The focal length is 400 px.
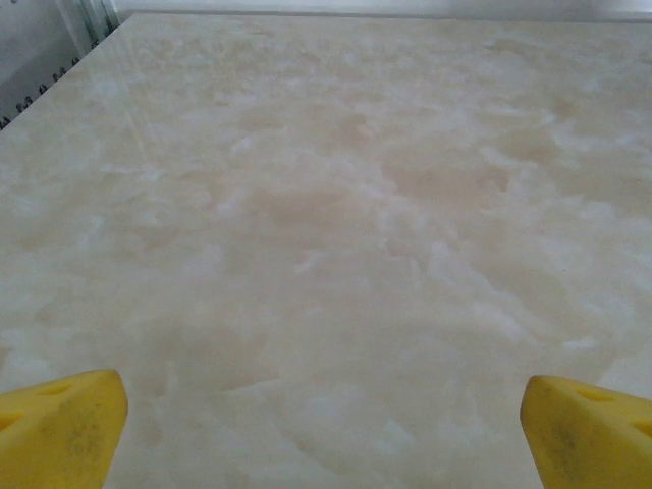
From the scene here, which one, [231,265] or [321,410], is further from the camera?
[231,265]

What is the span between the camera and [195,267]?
19.1 centimetres

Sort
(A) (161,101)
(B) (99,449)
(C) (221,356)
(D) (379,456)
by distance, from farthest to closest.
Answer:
(A) (161,101) > (C) (221,356) > (D) (379,456) > (B) (99,449)

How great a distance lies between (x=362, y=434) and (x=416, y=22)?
1.235 feet

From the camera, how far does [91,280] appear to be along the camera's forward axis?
18.8cm

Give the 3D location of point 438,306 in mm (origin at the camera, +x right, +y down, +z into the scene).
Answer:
(52, 25, 173)

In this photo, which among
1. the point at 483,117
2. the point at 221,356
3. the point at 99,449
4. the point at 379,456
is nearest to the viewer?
the point at 99,449

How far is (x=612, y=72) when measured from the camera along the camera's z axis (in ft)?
0.99

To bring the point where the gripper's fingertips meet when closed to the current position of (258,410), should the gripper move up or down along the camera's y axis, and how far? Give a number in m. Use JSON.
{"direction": "down", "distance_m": 0.025}

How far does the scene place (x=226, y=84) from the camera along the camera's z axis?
31.1cm

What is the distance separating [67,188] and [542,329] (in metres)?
0.26

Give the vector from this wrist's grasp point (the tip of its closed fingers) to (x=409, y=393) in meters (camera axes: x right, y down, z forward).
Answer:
(0.033, 0.020, 0.055)

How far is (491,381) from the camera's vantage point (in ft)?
0.50

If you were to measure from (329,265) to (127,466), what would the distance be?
0.364 ft

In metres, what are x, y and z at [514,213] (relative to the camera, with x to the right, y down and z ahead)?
(0.102, -0.018, 0.209)

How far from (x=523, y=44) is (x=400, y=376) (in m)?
0.33

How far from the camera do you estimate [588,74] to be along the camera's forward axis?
0.30m

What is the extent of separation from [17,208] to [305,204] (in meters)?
0.16

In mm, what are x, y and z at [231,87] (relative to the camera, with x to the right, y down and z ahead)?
(-67, -124, 307)

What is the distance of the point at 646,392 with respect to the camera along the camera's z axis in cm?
14.6

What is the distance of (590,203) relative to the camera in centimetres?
21.2

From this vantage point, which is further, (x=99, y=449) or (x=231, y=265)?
(x=231, y=265)

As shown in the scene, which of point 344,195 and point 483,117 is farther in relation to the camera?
point 483,117

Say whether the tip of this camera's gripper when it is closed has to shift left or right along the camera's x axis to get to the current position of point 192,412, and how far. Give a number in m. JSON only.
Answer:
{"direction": "left", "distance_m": 0.048}

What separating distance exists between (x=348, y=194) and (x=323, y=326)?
0.08 m

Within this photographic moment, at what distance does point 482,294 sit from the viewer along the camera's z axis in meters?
0.18

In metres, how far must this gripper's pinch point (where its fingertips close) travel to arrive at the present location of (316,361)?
0.07
